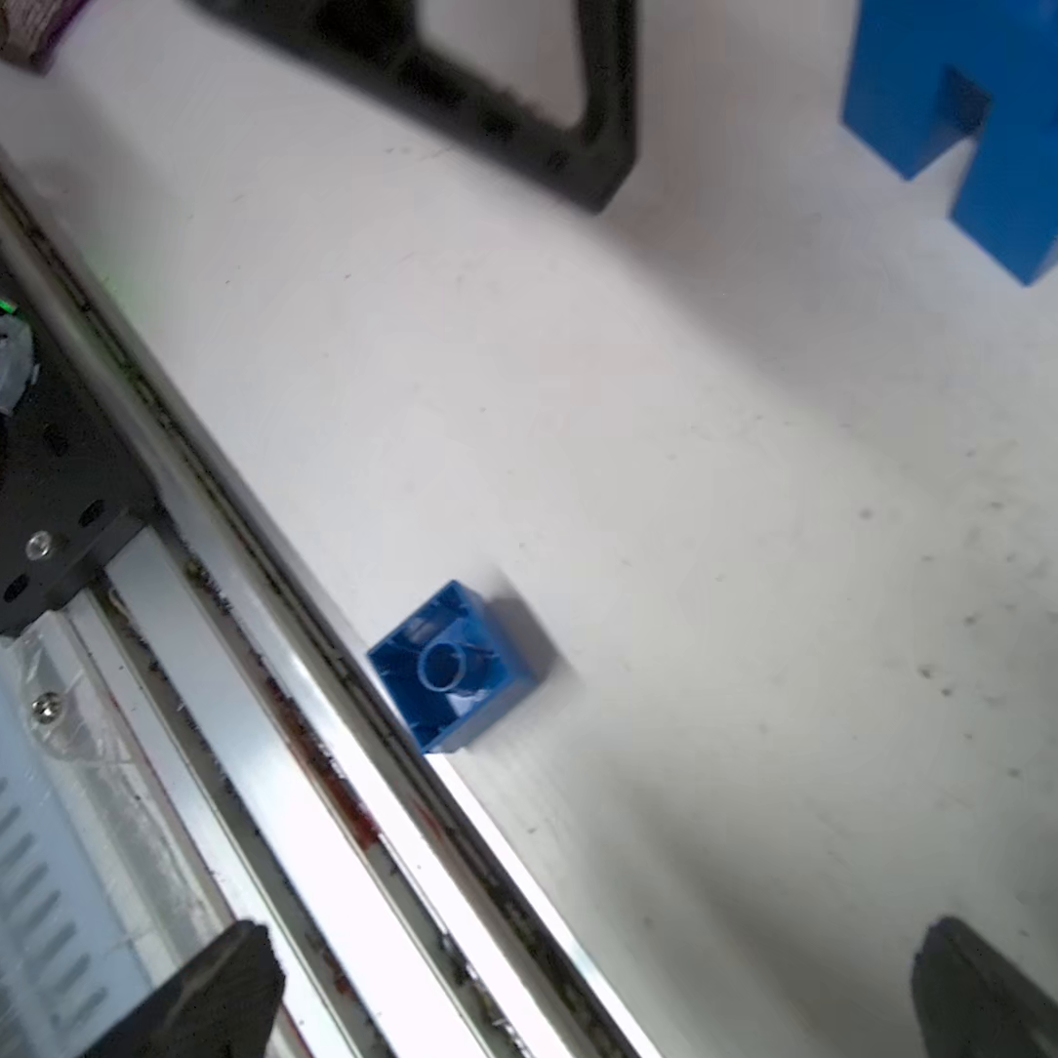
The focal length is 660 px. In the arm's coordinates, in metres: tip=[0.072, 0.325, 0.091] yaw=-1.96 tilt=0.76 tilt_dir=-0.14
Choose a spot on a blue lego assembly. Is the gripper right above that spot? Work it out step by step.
Blue lego assembly: at (455, 672)
Spot straight below the gripper: (673, 870)
Offset right in the image ≈ -0.057 m
Offset up in the image ≈ 0.048 m
Image right, in the arm's axes = (cos(yaw), sin(yaw)) = (cos(-1.96), sin(-1.96)) = (-0.379, -0.925)
Image up, in the arm's axes = (-sin(yaw), cos(yaw)) = (0.925, -0.379)
Move = offset right × image right + offset up × image up = -0.057 × (-0.379, -0.925) + 0.048 × (0.925, -0.379) = (0.066, 0.035) m
Goal = tip + move = (0.072, 0.325) + (0.066, 0.035) = (0.138, 0.360) m
Distance to move = √(0.066² + 0.035²) = 0.075 m
Lined up (within 0.02 m)? 0.075 ≥ 0.02, so no
